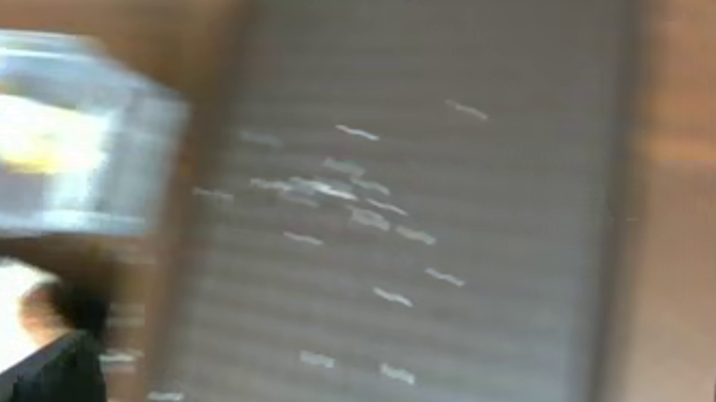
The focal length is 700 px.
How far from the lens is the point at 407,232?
42.1 cm

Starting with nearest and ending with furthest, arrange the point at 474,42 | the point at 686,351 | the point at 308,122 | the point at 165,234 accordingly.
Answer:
the point at 686,351
the point at 474,42
the point at 308,122
the point at 165,234

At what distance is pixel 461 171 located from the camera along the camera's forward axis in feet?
1.343

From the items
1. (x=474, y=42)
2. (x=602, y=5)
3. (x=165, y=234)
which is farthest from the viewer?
(x=165, y=234)

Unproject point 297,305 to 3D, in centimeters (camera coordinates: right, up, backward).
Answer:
(-3.7, -6.4, -45.3)

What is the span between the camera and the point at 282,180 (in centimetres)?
47.6

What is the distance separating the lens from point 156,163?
52.9cm

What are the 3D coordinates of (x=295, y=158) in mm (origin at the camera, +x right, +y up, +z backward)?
(-41, 29, -473)

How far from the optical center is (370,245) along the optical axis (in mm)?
433

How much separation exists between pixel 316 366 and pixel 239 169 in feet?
0.480

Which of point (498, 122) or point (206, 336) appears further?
point (206, 336)

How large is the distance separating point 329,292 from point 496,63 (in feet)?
0.566

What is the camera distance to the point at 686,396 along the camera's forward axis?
334 millimetres

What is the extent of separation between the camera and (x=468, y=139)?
410mm

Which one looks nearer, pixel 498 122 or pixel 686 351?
pixel 686 351

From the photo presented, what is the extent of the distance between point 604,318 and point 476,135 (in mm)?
125

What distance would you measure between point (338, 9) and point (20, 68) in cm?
30.3

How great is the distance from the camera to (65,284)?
0.567 m

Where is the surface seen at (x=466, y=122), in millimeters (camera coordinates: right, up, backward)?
(65, 47, -413)

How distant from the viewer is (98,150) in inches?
18.83

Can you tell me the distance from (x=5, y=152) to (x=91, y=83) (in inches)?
7.81

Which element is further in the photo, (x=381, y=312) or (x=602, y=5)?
(x=381, y=312)

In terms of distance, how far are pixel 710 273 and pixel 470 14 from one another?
20.3 cm
